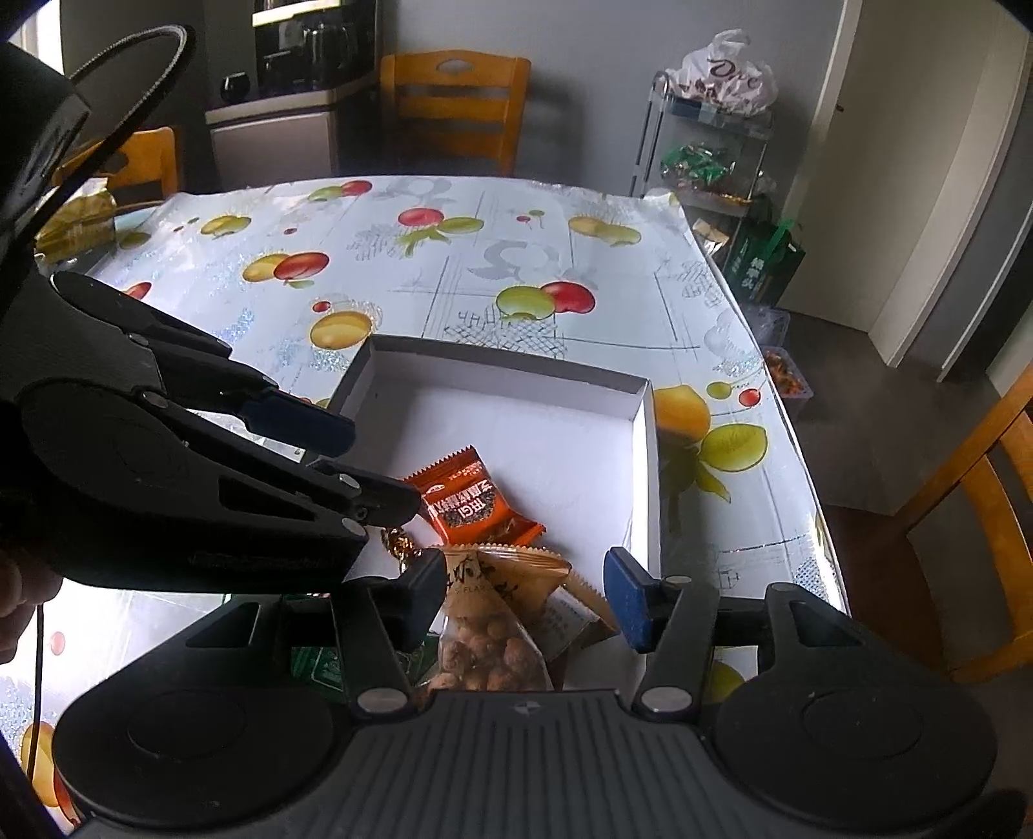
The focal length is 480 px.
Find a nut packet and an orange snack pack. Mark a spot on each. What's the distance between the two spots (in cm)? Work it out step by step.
Nut packet: pixel (485, 650), depth ≈ 16.6 cm
Orange snack pack: pixel (464, 505), depth ≈ 25.8 cm
Difference in the image plane ≈ 4.7 cm
Depth difference = 25.8 − 16.6 = 9.2 cm
Distance = √(difference in the image plane² + depth difference²) = √(4.7² + 9.2²) = 10.3 cm
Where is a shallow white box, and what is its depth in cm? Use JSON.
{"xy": [565, 435], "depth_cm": 32.3}
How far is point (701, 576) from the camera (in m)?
0.263
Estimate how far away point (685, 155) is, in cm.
117.9
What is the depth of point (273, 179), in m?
1.030
